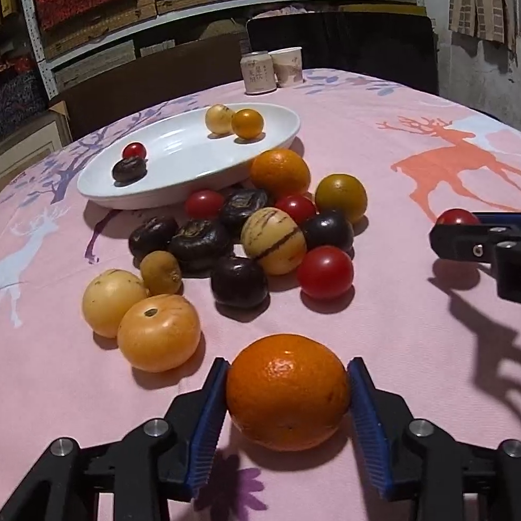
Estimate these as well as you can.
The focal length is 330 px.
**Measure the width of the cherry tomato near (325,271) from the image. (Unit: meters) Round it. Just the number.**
0.03

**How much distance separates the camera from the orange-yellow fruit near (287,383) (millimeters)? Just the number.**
100

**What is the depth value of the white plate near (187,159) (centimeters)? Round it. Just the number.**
34

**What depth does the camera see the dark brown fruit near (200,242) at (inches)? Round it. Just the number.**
8

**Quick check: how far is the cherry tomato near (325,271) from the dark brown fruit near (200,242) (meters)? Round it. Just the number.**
0.09

